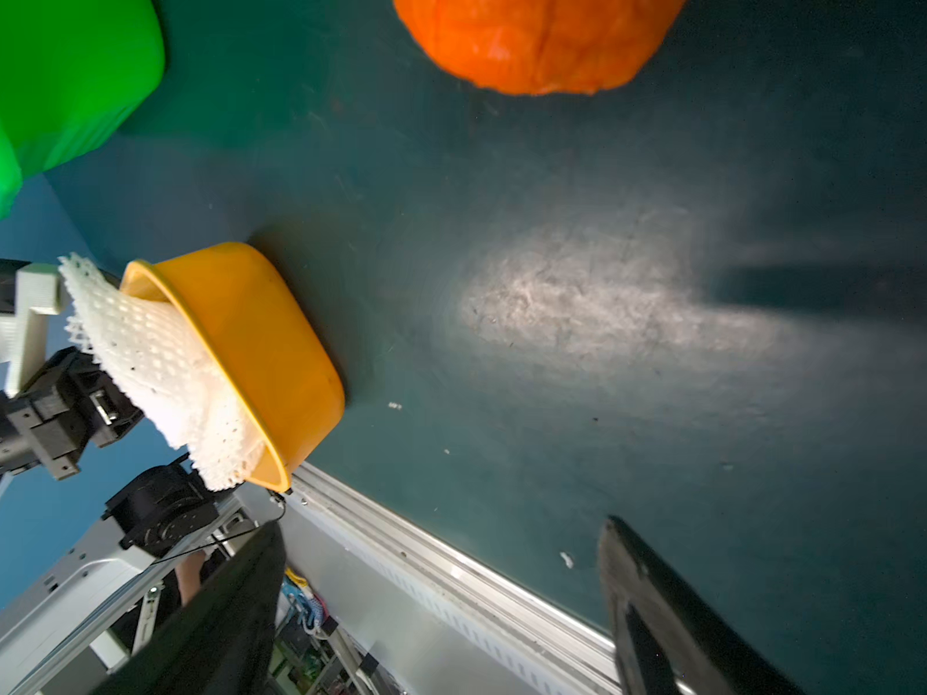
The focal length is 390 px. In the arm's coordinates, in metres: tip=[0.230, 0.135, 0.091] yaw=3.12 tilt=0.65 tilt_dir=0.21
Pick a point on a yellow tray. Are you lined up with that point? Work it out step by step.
Yellow tray: at (261, 350)
Spot straight below the gripper: (568, 355)
Error right in the image ≈ -0.163 m
Error up in the image ≈ -0.048 m
Image right, in the arm's axes = (cos(yaw), sin(yaw)) = (cos(3.12), sin(3.12)) = (-1.000, 0.022)
Image up, in the arm's axes = (-sin(yaw), cos(yaw)) = (-0.022, -1.000)
Move = error right × image right + error up × image up = -0.163 × (-1.000, 0.022) + (-0.048) × (-0.022, -1.000) = (0.164, 0.044) m
Target = tip + move = (0.230, 0.135) + (0.164, 0.044) = (0.394, 0.179) m
Distance to move = √(0.164² + 0.044²) = 0.170 m
Lined up (within 0.02 m)? 0.170 ≥ 0.02, so no
